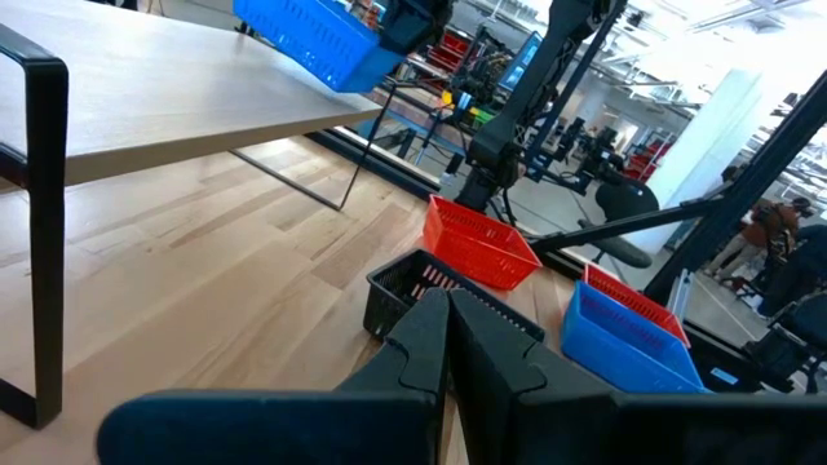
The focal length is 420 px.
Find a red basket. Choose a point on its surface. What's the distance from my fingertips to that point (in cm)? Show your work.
Where the fingertips would meet: pixel (455, 309), depth ≈ 11.0 cm
Red basket: pixel (478, 244), depth ≈ 54.3 cm
Forward = object depth - fingertip depth = 54.3 - 11.0 = 43.3 cm
Right of the fingertips ≈ 7.0 cm
Down from the fingertips ≈ -0.8 cm
Straight-line distance = sqrt(forward^2 + right^2 + down^2) = sqrt(43.3^2 + 7.0^2 + (-0.8)^2) = 43.9 cm
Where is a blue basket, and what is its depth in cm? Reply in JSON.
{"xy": [312, 30], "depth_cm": 40.6}
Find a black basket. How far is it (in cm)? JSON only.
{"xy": [401, 282], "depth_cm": 42.5}
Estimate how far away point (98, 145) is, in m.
0.157
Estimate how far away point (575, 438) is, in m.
0.043
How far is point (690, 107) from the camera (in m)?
3.405
